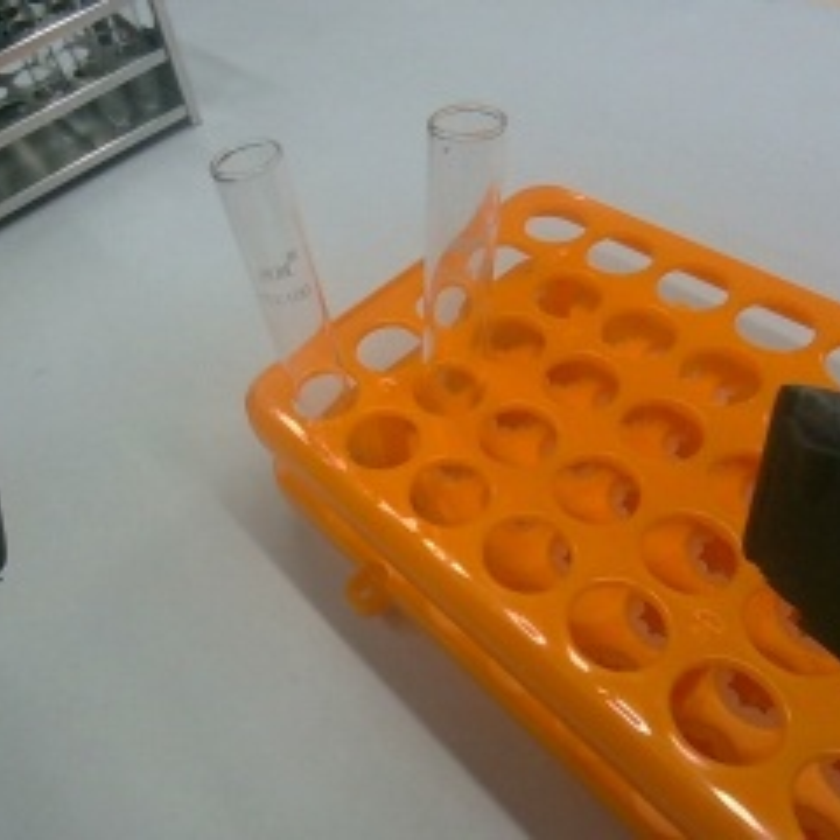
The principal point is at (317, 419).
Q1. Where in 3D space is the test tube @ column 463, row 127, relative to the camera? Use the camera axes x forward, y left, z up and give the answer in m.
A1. 0.144, -0.028, 0.055

